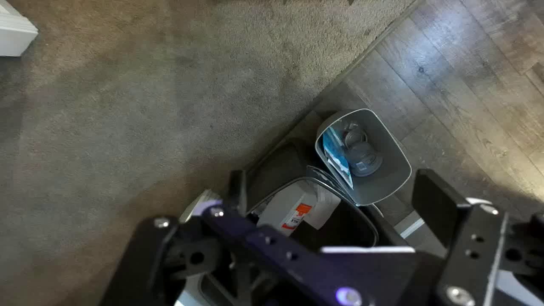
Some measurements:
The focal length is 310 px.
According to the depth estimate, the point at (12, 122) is 1.182 m from the camera.
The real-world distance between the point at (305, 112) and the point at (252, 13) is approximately 0.393 m.
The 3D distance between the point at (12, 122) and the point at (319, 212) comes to 1.191 m.
